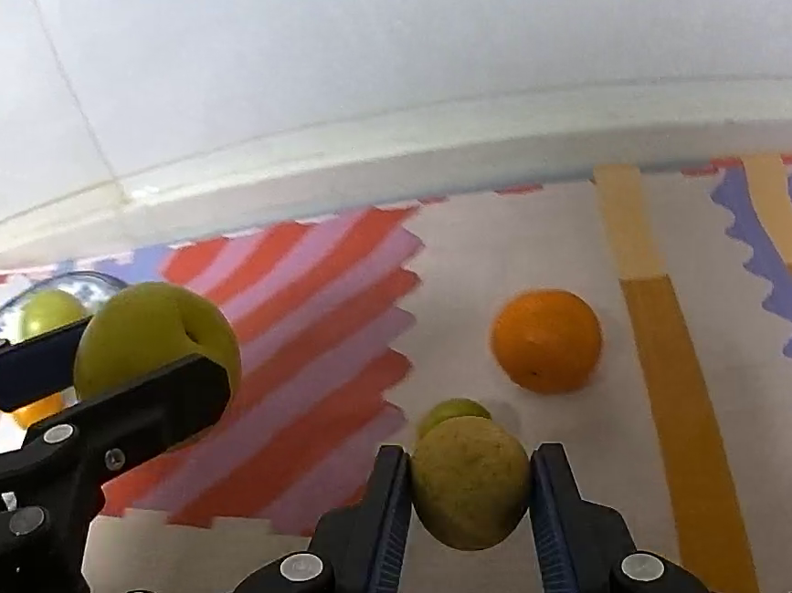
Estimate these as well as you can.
**Question:** To land on the small yellow-green fruit at x=472, y=483, should the orange at x=546, y=339 move up or down on screen?
**Answer:** down

**Question:** Assess: is the orange at x=546, y=339 narrow enough for a finger spread of 0.02 metres?
**Answer:** Nope.

**Question:** Depth relative to the camera, the small yellow-green fruit at x=472, y=483 vs the orange at x=546, y=339: closer or farther?
**Answer:** closer

**Question:** Pretend the robot grabs the apple at x=153, y=344 and brings it to the orange at x=546, y=339. Does the gripper carry it left or right in the frame?
**Answer:** right

**Question:** To be placed on the small yellow-green fruit at x=472, y=483, does the apple at x=153, y=344 have to go down or up in the frame?
**Answer:** down

